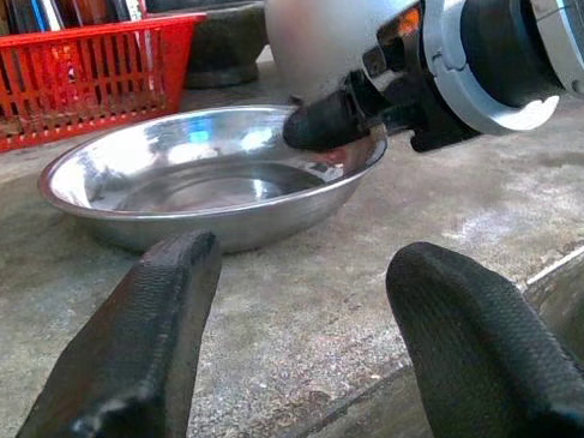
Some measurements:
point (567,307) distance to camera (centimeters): 19.8
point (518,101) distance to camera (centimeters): 17.0
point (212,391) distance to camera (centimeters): 13.6
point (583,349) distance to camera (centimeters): 22.5
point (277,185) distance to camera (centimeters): 26.7
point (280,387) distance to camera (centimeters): 13.7
